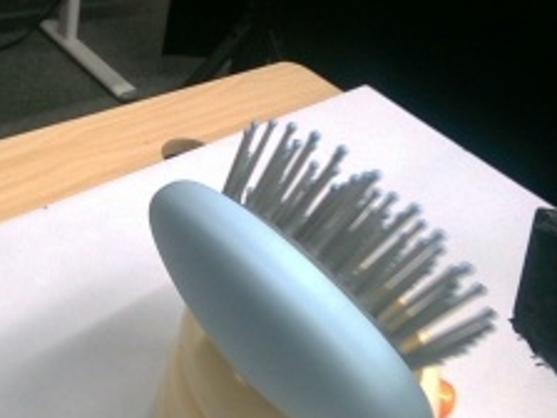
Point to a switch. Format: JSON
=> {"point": null}
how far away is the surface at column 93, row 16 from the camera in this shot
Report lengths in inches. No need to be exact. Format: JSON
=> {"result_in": 75}
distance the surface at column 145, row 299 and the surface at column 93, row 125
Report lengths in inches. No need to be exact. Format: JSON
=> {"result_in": 8}
